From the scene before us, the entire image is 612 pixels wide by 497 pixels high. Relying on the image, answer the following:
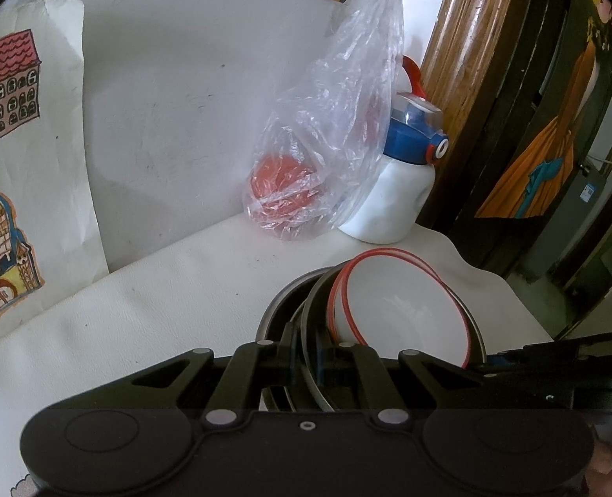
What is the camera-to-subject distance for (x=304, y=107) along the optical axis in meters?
0.215

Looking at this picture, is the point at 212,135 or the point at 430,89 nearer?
the point at 212,135

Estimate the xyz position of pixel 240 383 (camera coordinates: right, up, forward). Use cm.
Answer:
(-1.8, -3.7, 7.3)

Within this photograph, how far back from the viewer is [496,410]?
1.99 inches

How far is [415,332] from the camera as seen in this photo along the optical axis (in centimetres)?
17.4

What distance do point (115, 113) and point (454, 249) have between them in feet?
1.251

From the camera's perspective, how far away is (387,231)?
0.301 metres

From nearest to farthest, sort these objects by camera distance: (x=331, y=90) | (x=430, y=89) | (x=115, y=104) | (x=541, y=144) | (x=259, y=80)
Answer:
1. (x=115, y=104)
2. (x=331, y=90)
3. (x=259, y=80)
4. (x=430, y=89)
5. (x=541, y=144)

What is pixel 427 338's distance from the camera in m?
0.169

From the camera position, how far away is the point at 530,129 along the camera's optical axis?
47.6 centimetres

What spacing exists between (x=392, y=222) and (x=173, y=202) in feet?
0.698

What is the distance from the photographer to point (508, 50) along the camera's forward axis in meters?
0.294

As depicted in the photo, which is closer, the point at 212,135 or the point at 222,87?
the point at 222,87

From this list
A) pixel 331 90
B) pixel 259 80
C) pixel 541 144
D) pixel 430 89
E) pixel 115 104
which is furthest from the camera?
pixel 541 144

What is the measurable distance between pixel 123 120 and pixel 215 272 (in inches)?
5.74

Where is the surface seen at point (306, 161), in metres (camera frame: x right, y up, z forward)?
(0.000, 0.074, 0.242)

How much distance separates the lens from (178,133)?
0.663ft

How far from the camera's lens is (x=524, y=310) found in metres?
0.289

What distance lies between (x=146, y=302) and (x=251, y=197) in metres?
0.134

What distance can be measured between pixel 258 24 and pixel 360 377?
25.1 cm

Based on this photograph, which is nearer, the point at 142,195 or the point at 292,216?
the point at 142,195

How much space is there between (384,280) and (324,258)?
0.356 ft

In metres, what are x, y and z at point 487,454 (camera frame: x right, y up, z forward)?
(0.036, -0.040, 0.038)
